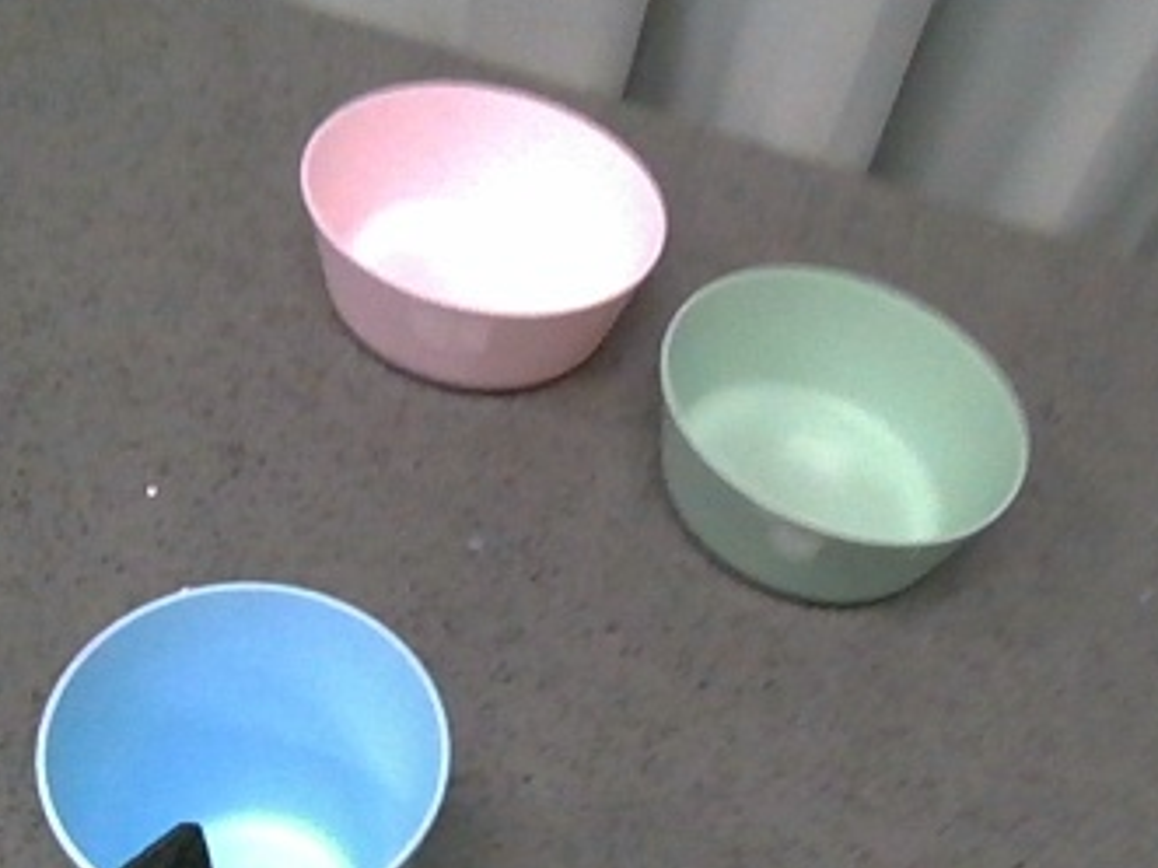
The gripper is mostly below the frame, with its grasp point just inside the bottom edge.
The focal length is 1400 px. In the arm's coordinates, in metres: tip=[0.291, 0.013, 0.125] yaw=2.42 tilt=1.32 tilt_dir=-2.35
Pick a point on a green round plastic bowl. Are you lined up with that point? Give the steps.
Green round plastic bowl: pixel (844, 439)
Spot straight below the gripper: below the picture
Gap right in the picture ≈ 0.106 m
Gap up in the picture ≈ 0.314 m
Picture right, in the arm's axes = (cos(yaw), sin(yaw)) = (cos(2.42), sin(2.42)) = (-0.751, 0.661)
Picture up, in the arm's axes = (-sin(yaw), cos(yaw)) = (-0.661, -0.751)
Move = gap right × picture right + gap up × picture up = 0.106 × (-0.751, 0.661) + 0.314 × (-0.661, -0.751) = (-0.287, -0.166) m
Goal = tip + move = (0.291, 0.013) + (-0.287, -0.166) = (0.004, -0.153) m
Length of the move = √((-0.287)² + (-0.166)²) = 0.332 m
Lined up (within 0.02 m)? 0.332 ≥ 0.02, so no
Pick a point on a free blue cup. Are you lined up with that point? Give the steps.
Free blue cup: pixel (264, 712)
Spot straight below the gripper: below the picture
Gap right in the picture ≈ -0.057 m
Gap up in the picture ≈ 0.143 m
Picture right, in the arm's axes = (cos(yaw), sin(yaw)) = (cos(2.42), sin(2.42)) = (-0.751, 0.661)
Picture up, in the arm's axes = (-sin(yaw), cos(yaw)) = (-0.661, -0.751)
Move = gap right × picture right + gap up × picture up = -0.057 × (-0.751, 0.661) + 0.143 × (-0.661, -0.751) = (-0.052, -0.145) m
Goal = tip + move = (0.291, 0.013) + (-0.052, -0.145) = (0.239, -0.132) m
Length of the move = √((-0.052)² + (-0.145)²) = 0.154 m
Lined up (within 0.02 m)? 0.154 ≥ 0.02, so no
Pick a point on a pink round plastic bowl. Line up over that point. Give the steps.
Pink round plastic bowl: pixel (488, 222)
Spot straight below the gripper: below the picture
Gap right in the picture ≈ -0.027 m
Gap up in the picture ≈ 0.391 m
Picture right, in the arm's axes = (cos(yaw), sin(yaw)) = (cos(2.42), sin(2.42)) = (-0.751, 0.661)
Picture up, in the arm's axes = (-sin(yaw), cos(yaw)) = (-0.661, -0.751)
Move = gap right × picture right + gap up × picture up = -0.027 × (-0.751, 0.661) + 0.391 × (-0.661, -0.751) = (-0.238, -0.311) m
Goal = tip + move = (0.291, 0.013) + (-0.238, -0.311) = (0.053, -0.298) m
Length of the move = √((-0.238)² + (-0.311)²) = 0.392 m
Lined up already (within 0.02 m)? 0.392 ≥ 0.02, so no
